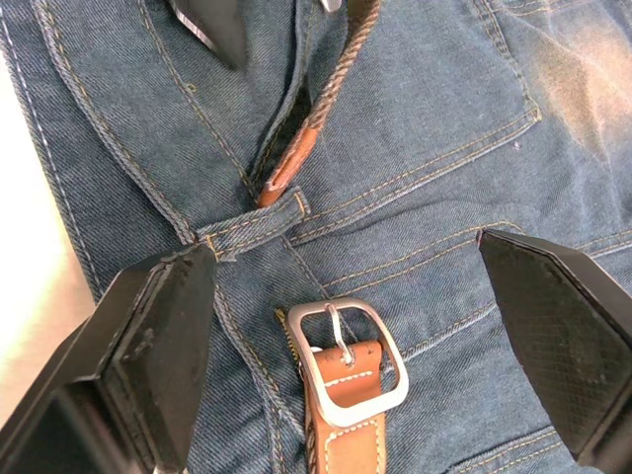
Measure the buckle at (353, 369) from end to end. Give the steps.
Real span ≈ 3.7 cm
Endpoints: (327, 301), (372, 416)
Span in the image = √((372 - 327)² + (416 - 301)²) = 123 px
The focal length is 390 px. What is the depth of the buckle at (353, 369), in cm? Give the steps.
Depth = focal length · real span / span in the image = 390 · 3.7 / 123 = 11.7 cm
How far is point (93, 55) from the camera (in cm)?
10.8
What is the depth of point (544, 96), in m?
0.208
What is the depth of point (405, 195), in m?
0.160
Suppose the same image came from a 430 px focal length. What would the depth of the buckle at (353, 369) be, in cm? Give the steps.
Depth = focal length · real span / span in the image = 430 · 3.7 / 123 = 12.9 cm
